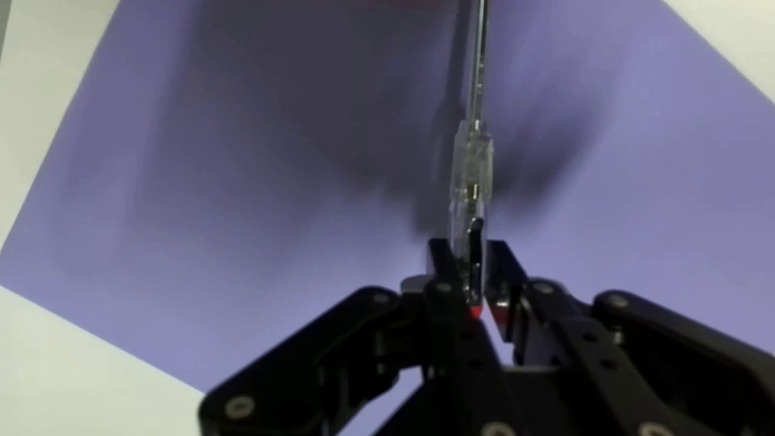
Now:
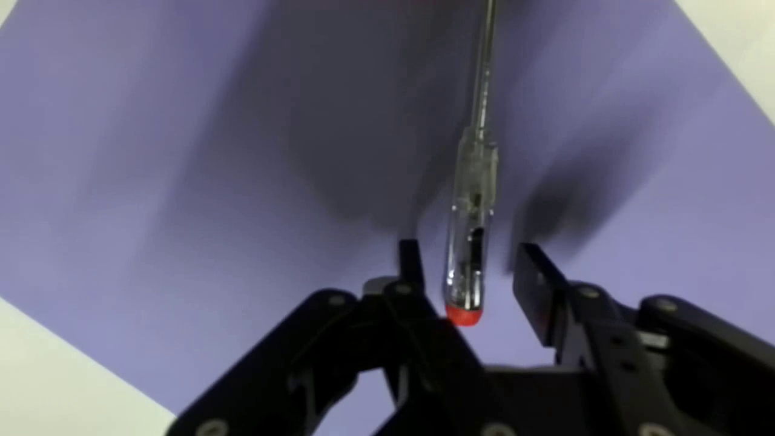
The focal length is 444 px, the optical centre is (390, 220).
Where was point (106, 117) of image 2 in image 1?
[166, 167]
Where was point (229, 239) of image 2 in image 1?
[284, 260]
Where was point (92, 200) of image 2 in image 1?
[161, 241]
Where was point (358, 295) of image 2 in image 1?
[398, 293]
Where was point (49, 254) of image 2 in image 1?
[128, 291]
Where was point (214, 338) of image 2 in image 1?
hidden
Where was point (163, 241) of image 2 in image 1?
[226, 269]
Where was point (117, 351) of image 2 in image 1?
[196, 369]
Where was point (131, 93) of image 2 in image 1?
[185, 144]
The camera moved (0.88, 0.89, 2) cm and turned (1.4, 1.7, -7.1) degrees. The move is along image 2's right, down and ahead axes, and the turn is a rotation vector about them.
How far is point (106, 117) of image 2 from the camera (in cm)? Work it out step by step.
Match in image 1: (166, 167)
Lens distortion: small
Without the rotation = (166, 167) rotated by (-1.4, -1.7, 7.1) degrees = (158, 149)
Shift in x = 158 - 106 = 52 px
Pixels from centre = 158 - 390 = -232 px
Depth = (focal length * move right - pixels from centre * move ahead) / shift = (444 * 0.88 - (-232) * 2) / 52 = (390.72 - (-464)) / 52 = 854.72 / 52 = 16.4 cm
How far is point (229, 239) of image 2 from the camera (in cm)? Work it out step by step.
Match in image 1: (284, 260)
Lens distortion: small
Without the rotation = (284, 260) rotated by (-1.4, -1.7, 7.1) degrees = (265, 257)
Shift in x = 265 - 229 = 36 px
Pixels from centre = 265 - 390 = -125 px
Depth = (focal length * move right - pixels from centre * move ahead) / shift = (444 * 0.88 - (-125) * 2) / 36 = (390.72 - (-250)) / 36 = 640.72 / 36 = 17.8 cm
